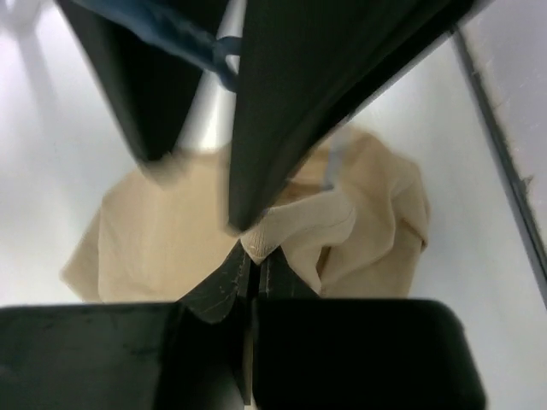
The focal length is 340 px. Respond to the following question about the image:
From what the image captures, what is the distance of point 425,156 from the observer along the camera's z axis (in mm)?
286

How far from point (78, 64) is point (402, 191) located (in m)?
0.345

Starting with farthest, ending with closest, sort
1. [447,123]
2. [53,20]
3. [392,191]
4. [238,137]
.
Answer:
[53,20], [447,123], [392,191], [238,137]

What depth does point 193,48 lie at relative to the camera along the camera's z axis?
0.077m

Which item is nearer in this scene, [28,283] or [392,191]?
[392,191]

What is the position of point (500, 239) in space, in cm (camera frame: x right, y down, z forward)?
(18.8, 2.9, 27.8)

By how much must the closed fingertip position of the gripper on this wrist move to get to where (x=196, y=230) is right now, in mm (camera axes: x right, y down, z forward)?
(-64, 3, 145)

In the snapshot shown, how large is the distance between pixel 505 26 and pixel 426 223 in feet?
0.559

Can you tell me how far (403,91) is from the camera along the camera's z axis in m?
0.287

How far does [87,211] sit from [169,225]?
0.115m

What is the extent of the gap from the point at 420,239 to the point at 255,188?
23.9cm

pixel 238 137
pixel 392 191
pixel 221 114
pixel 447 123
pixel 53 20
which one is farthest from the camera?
pixel 53 20

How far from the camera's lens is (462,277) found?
28.5cm

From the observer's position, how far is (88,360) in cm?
3.1

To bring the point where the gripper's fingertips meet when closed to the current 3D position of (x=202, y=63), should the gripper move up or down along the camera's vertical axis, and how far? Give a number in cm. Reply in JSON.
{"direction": "up", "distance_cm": 5.4}

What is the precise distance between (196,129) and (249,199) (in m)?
0.270

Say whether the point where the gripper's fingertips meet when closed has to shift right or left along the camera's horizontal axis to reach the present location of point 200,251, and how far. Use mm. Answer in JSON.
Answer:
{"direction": "left", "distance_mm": 60}

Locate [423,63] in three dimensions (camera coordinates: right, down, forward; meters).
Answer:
(0.125, -0.121, 0.283)

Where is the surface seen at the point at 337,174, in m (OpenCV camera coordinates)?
(0.048, -0.025, 0.269)

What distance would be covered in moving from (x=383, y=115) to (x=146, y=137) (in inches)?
9.93

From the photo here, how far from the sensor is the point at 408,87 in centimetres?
28.6

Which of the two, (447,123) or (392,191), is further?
(447,123)

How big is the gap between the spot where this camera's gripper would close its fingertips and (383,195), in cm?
13.8

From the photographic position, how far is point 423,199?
26.7 cm

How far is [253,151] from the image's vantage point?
6.1cm

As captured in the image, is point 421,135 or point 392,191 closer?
point 392,191

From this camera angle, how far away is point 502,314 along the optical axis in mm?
281
